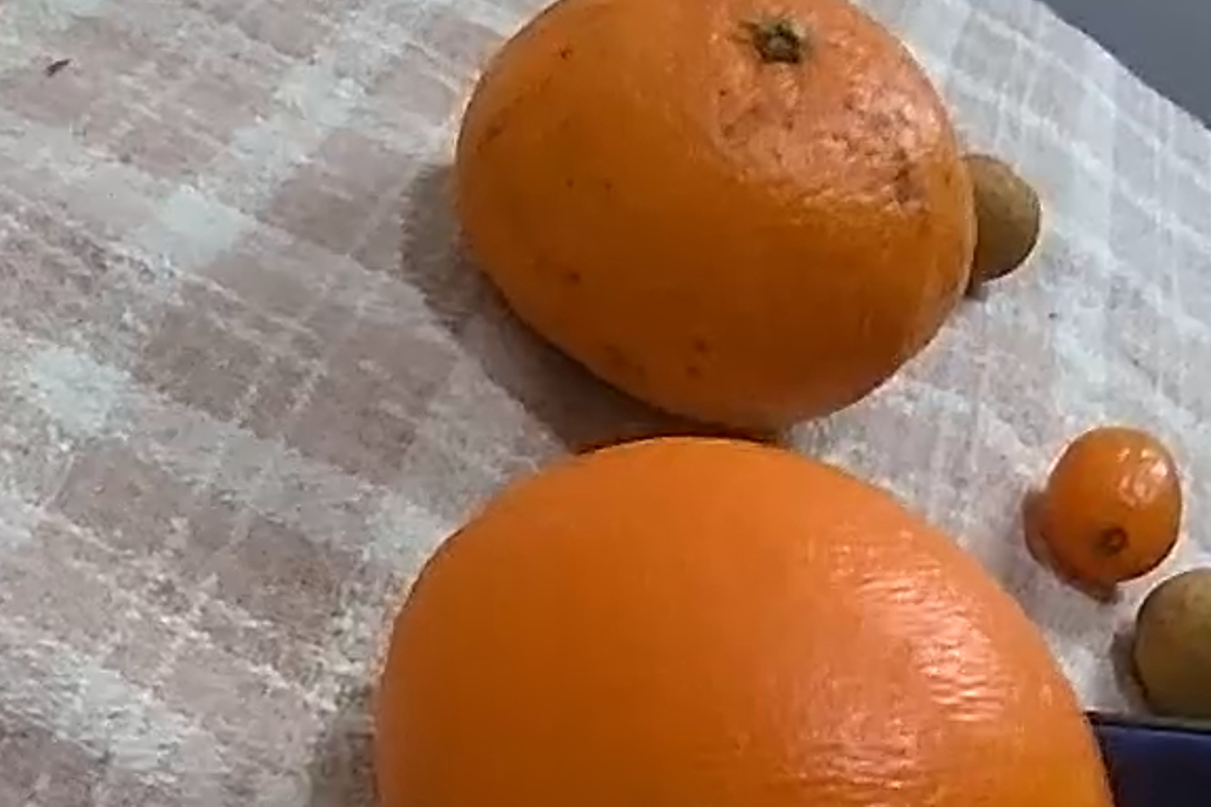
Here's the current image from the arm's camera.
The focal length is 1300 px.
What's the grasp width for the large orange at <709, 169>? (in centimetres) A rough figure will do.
about 7 cm

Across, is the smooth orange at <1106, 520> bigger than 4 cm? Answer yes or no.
no

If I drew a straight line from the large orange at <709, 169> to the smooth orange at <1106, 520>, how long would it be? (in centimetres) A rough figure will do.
about 9 cm

